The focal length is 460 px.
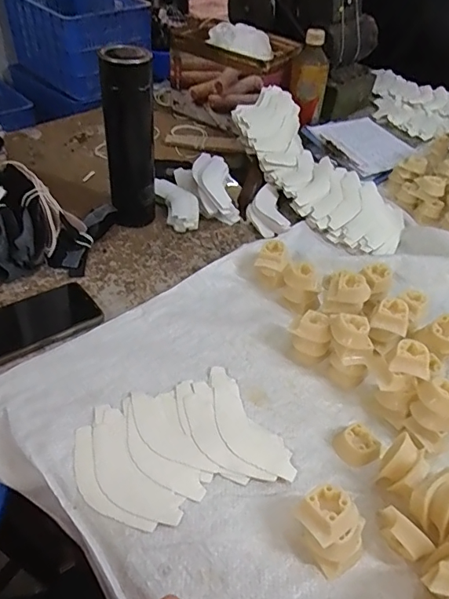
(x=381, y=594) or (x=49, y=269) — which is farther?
(x=49, y=269)

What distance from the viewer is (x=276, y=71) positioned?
0.859m

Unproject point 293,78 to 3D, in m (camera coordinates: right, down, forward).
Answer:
(0.126, -0.404, 0.870)

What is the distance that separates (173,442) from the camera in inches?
16.74

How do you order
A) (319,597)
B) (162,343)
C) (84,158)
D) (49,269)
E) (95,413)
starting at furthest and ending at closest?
(84,158)
(49,269)
(162,343)
(95,413)
(319,597)

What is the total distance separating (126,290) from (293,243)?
25.2cm

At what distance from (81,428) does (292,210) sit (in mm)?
486

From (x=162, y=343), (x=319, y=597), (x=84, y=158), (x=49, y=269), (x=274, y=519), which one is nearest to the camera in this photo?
(x=319, y=597)

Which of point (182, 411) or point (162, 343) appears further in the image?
point (162, 343)

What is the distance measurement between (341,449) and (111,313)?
0.300 meters

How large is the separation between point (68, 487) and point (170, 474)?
0.089 metres

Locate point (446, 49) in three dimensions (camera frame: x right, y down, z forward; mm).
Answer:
(602, -677, 1313)

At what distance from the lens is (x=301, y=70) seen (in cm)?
86.2

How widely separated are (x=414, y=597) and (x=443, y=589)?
5.6cm

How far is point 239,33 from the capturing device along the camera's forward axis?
0.890 meters

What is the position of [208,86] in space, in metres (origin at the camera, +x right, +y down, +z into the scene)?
(-0.032, -0.413, 0.920)

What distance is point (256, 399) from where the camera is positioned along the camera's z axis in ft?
1.562

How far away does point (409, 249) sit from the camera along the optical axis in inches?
27.01

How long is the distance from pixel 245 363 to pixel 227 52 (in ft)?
2.088

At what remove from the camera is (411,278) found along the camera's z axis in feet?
2.110

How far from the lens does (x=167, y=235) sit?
684mm

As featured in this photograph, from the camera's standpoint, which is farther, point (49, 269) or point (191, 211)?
point (191, 211)

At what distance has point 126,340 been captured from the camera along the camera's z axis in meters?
0.519
